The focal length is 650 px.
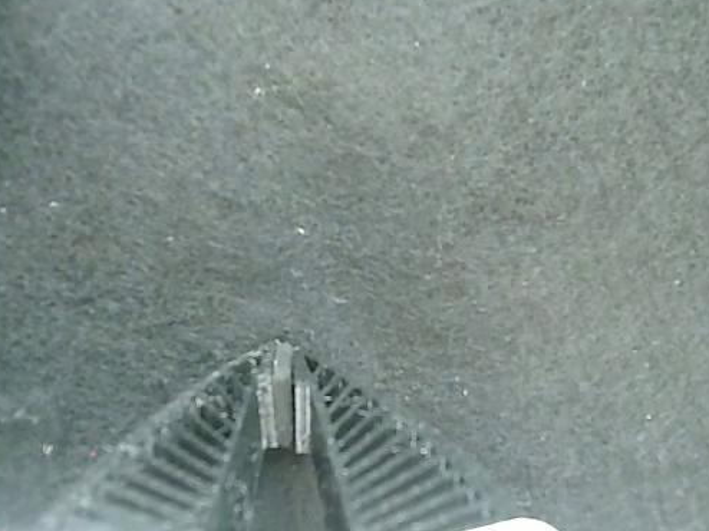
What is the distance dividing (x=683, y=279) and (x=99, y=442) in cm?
13.6

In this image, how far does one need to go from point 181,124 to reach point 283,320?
49 mm

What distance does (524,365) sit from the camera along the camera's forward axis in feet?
0.50

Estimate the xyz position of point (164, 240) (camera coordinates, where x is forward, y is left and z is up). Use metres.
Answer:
(0.141, 0.042, 0.005)

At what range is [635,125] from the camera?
0.15 meters

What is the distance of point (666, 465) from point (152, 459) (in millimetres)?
126

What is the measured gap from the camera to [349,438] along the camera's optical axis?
0.329 ft

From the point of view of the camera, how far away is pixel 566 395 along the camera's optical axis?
156mm

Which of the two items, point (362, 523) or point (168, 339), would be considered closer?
point (362, 523)

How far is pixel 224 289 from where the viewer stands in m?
0.14

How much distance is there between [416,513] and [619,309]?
89 mm

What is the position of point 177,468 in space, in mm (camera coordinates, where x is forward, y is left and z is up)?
(90, 25, -28)

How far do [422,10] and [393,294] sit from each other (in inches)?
2.44

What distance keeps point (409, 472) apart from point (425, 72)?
0.09 meters

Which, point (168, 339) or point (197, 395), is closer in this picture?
point (197, 395)

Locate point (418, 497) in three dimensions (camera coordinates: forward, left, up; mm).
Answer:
(88, -8, -31)

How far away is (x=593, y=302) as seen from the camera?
15.3 centimetres

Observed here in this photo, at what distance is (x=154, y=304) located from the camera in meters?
0.14

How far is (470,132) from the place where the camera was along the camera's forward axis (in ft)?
0.47

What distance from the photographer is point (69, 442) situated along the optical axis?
0.454ft

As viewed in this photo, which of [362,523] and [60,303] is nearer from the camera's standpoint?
[362,523]
